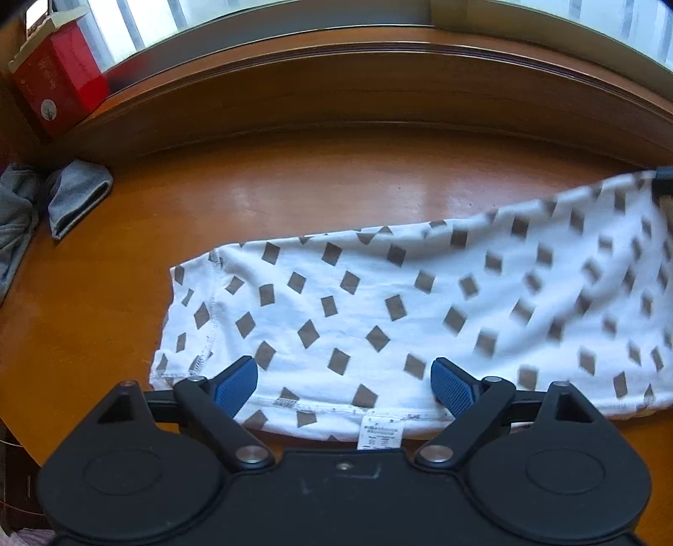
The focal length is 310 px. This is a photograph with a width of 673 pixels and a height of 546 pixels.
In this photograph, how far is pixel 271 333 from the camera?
185mm

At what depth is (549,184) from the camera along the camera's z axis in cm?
23.5

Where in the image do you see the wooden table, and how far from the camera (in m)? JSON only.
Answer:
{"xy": [295, 193], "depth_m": 0.270}

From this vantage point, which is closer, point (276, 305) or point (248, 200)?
point (276, 305)

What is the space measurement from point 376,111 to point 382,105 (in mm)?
11

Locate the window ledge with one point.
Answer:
(358,84)

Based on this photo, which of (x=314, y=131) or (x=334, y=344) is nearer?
(x=334, y=344)

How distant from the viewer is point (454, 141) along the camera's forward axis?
11.11 inches

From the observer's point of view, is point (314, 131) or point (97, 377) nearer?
point (97, 377)

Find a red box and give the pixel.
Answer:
(59, 84)

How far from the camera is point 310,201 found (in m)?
0.261

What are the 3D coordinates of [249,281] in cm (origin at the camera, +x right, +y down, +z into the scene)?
(-6.1, -0.1, 19.9)

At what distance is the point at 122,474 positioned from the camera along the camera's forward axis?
1.69 inches

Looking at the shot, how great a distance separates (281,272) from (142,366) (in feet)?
0.454

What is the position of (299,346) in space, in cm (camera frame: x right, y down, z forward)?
(-2.5, 3.7, 18.0)

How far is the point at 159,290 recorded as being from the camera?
0.240 metres

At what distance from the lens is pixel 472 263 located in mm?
185

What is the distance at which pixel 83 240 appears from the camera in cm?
30.5

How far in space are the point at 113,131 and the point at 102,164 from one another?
8.1cm

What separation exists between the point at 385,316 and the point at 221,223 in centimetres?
17.5
